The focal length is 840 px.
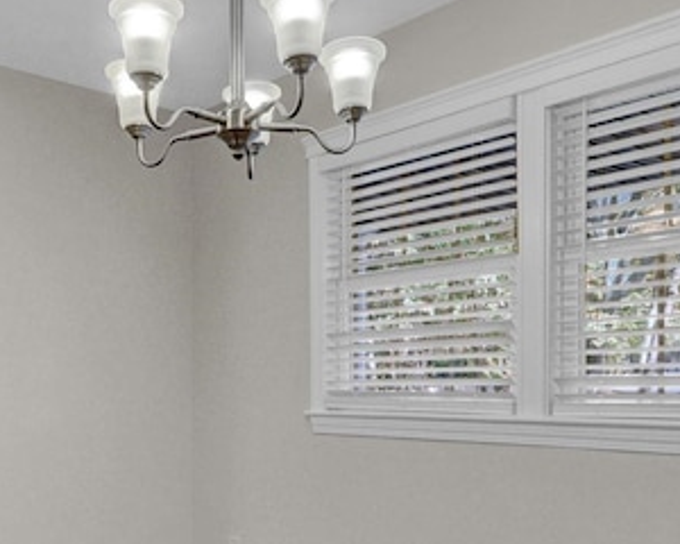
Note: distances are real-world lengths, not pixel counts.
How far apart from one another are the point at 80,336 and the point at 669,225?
7.83 ft

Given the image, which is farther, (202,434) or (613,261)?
(202,434)

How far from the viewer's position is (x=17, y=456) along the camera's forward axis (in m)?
3.41

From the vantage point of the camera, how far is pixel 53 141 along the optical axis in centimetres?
374

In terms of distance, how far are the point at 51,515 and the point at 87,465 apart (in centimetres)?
28

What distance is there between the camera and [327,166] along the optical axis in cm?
356

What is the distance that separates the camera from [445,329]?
10.4ft

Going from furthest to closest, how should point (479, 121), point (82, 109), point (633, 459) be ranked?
point (82, 109), point (479, 121), point (633, 459)

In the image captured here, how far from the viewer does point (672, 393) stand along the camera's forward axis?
2.61 meters

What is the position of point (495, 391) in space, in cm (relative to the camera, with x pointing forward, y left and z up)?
(306, -54, -43)

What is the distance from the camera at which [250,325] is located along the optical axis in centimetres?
384

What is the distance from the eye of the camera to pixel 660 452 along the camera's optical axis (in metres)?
2.56

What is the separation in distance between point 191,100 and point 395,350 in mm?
1666

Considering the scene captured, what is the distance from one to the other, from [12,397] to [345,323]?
145 centimetres

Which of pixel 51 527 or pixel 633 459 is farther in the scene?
pixel 51 527

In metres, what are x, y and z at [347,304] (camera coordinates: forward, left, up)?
(3.50, -0.03, -0.14)

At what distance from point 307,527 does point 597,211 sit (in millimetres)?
1692

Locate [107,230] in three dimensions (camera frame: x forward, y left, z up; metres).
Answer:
(3.86, 1.07, 0.20)

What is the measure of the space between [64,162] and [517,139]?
77.0 inches

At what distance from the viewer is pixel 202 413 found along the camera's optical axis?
4048 mm

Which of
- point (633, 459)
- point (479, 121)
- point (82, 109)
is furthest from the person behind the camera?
point (82, 109)

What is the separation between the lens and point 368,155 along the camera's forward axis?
3.45 meters
